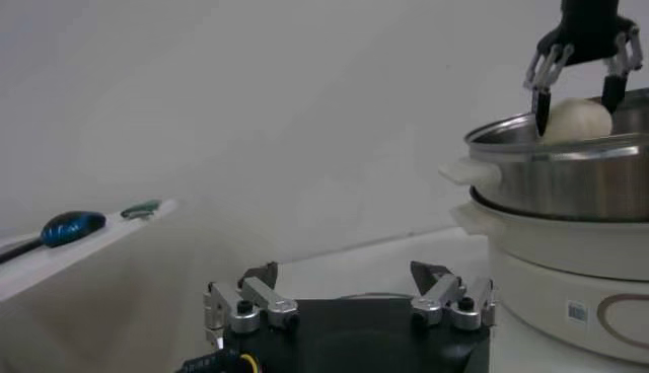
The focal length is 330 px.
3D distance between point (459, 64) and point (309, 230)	44.7 cm
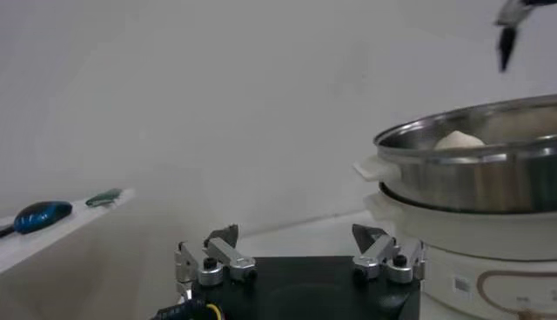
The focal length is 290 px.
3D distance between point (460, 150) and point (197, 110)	55.0 cm
